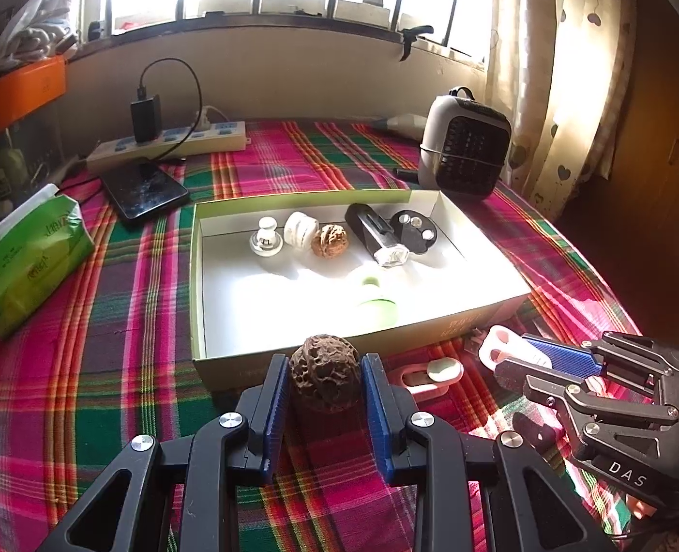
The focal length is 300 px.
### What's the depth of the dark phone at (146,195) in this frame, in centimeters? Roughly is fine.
27 cm

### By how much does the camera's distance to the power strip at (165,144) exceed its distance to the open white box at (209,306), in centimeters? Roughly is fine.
15 cm

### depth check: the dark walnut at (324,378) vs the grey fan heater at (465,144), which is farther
the grey fan heater

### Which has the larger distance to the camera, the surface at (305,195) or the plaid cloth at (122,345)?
the surface at (305,195)

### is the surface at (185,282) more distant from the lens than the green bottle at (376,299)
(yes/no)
yes

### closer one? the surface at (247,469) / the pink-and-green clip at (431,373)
the surface at (247,469)

